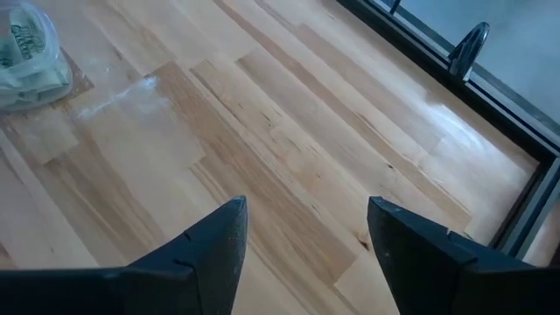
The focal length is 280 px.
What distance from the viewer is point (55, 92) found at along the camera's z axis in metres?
0.272

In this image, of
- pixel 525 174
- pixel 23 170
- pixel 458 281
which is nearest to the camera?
pixel 458 281

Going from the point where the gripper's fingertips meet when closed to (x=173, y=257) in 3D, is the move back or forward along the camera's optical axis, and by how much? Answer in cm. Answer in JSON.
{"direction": "back", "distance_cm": 4.7}

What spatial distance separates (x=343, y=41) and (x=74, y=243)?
1.181 ft

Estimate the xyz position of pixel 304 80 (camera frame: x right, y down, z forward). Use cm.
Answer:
(2.3, -9.2, 33.3)

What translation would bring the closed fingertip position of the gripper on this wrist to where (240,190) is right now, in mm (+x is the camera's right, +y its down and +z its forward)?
(-52, 12, 162)

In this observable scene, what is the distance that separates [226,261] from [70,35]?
365 mm

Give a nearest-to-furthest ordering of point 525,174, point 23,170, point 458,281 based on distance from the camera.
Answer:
point 458,281 < point 23,170 < point 525,174

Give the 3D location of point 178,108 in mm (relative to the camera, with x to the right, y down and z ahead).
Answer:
(-110, -52, 296)

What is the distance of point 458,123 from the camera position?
1.106 ft

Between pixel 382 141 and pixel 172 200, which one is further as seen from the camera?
pixel 382 141

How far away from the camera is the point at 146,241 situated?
242 millimetres

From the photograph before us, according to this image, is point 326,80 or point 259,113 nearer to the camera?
point 259,113

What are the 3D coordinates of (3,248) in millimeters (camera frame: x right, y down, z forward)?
(-225, 72, 226)

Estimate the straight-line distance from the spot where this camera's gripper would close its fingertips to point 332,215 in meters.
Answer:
0.171

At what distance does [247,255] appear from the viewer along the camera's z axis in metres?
0.249

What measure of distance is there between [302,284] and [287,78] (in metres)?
0.221

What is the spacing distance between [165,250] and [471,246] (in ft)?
0.236

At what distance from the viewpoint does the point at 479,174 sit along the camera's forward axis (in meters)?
0.313

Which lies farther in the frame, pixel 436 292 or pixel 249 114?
pixel 249 114

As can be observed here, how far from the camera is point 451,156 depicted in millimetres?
317

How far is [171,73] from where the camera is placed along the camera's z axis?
312 millimetres

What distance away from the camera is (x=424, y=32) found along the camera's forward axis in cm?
39.0

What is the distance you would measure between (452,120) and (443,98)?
31mm

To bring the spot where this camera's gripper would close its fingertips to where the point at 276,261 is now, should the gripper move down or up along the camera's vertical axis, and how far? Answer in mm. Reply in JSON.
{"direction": "down", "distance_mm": 72}

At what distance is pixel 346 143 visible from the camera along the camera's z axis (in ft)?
1.005

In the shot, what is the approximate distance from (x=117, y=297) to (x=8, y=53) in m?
0.335
